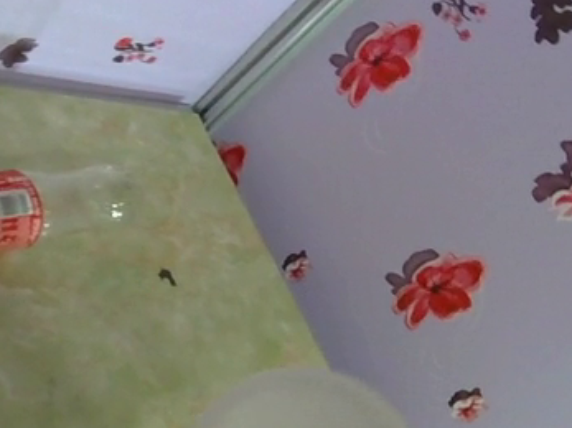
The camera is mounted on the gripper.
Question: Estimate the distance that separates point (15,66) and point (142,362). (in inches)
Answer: About 12.8 in.

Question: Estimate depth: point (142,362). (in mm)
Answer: 551 mm.

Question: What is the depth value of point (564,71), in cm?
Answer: Maybe 68.3 cm.

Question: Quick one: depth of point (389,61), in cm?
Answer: I'd say 78.0 cm.

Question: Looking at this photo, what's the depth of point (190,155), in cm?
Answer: Close to 79.0 cm.

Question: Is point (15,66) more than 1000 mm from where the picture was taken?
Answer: No.

